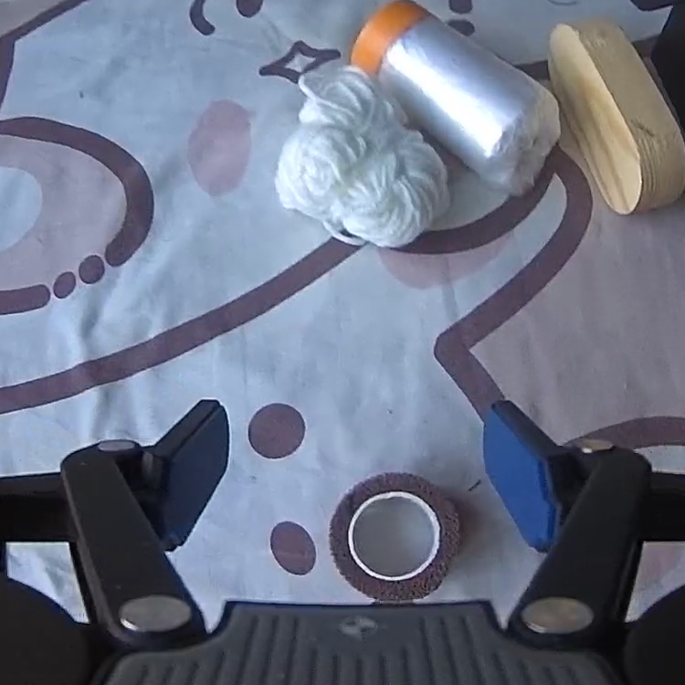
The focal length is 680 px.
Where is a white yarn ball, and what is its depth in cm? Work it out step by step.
Location: (355, 170)
Opposite edges: (299, 112), (416, 237)
Size in pixels = √((416 - 299)² + (237 - 112)²) = 171 px
Actual size ≈ 6.5 cm
Depth = focal length · actual size / size in pixels = 680 · 6.5 / 171 = 25.8 cm
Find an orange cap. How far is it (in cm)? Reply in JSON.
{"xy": [395, 17], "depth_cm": 27.4}
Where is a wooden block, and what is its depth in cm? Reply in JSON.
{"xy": [614, 108], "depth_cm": 25.0}
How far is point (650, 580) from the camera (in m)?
0.208
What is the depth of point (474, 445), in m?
0.236
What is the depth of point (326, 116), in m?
0.248
